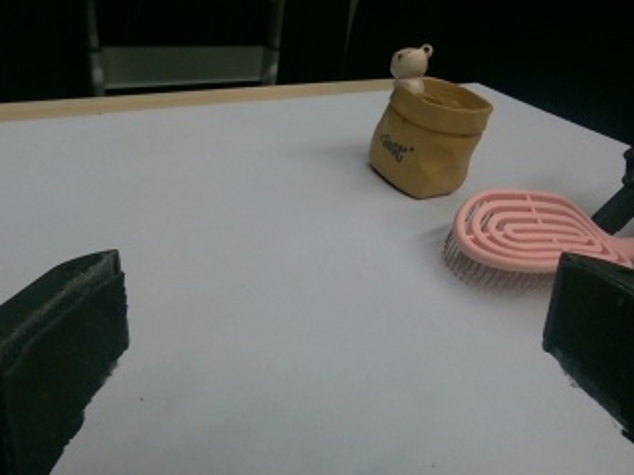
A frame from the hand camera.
range to the point at x=577, y=107	128.9 centimetres
farther from viewpoint the point at x=230, y=208 vs the point at x=88, y=226	the point at x=230, y=208
greater camera distance (the point at x=294, y=224, the point at x=419, y=416)	the point at x=294, y=224
